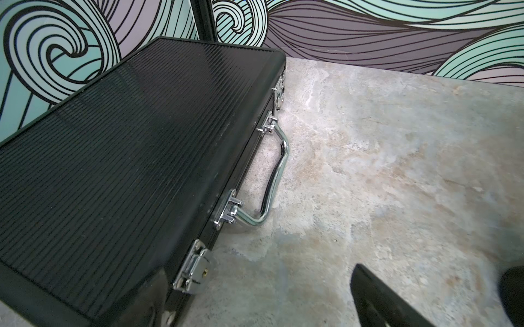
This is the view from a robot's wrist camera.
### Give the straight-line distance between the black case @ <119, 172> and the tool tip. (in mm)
roughly 126 millimeters

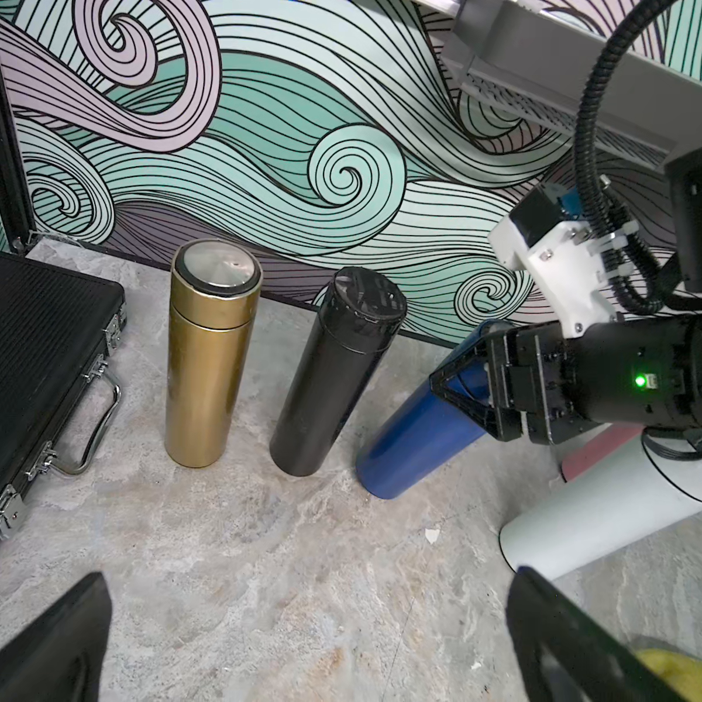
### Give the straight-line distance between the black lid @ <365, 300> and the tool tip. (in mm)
roughly 219 millimeters

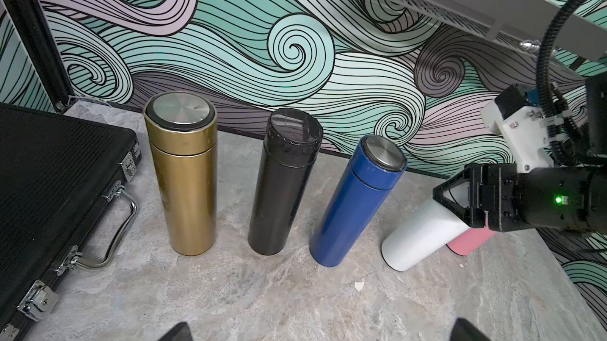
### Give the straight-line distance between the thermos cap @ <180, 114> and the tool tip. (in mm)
roughly 227 millimeters

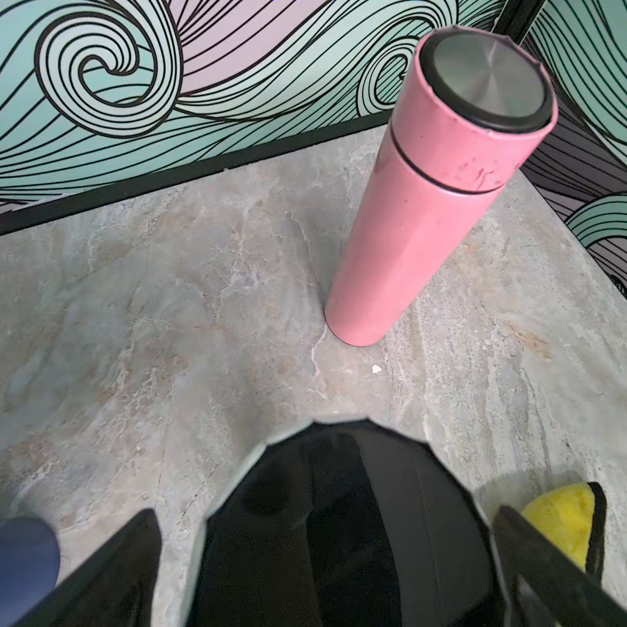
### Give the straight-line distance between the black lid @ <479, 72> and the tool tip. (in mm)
roughly 161 millimeters

